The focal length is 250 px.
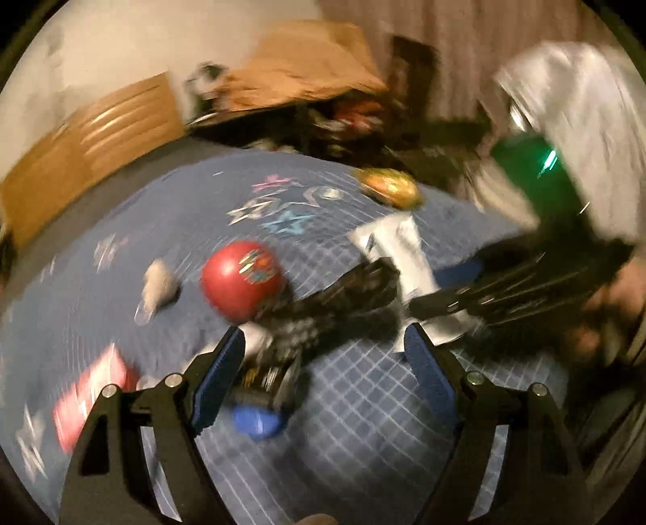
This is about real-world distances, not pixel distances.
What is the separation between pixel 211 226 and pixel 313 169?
256 mm

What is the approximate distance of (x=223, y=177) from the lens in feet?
1.759

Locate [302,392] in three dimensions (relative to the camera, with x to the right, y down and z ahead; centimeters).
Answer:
(-1.9, 10.0, 17.9)

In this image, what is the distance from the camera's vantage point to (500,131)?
0.889 meters

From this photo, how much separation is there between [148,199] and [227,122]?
0.682 m

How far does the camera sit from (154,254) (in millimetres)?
349

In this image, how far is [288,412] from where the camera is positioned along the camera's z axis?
0.548ft

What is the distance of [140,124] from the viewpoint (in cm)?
102.5

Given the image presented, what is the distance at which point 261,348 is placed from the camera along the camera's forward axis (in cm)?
16.8

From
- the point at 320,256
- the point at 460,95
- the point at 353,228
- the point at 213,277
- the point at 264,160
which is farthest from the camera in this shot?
the point at 460,95

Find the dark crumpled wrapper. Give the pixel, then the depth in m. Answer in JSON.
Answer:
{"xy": [323, 319], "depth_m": 0.175}

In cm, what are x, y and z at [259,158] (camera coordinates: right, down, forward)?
(-18.2, -29.5, 61.3)

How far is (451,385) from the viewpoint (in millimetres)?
68

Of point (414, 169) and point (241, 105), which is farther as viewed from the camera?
point (241, 105)

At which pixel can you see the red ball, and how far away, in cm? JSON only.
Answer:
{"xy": [240, 279], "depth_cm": 19.5}

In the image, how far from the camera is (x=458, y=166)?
3.832 ft

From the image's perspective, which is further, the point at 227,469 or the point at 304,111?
the point at 304,111

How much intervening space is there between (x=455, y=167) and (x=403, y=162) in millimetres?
287

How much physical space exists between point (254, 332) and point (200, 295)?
139mm
